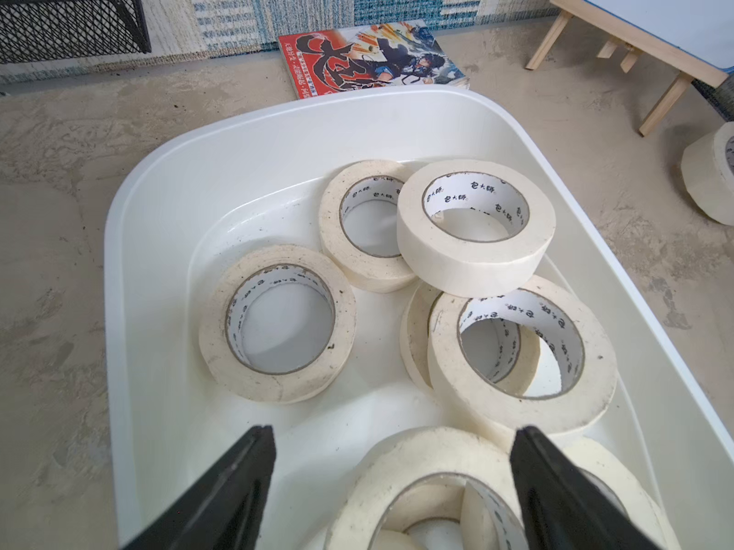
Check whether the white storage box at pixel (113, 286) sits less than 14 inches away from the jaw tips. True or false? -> True.
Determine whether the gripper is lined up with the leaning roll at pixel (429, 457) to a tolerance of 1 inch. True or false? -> False.
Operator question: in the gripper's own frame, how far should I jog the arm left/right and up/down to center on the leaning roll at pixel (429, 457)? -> Right by 1.5 centimetres, down by 5.7 centimetres.
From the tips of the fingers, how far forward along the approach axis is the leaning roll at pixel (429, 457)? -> 3.2 centimetres.
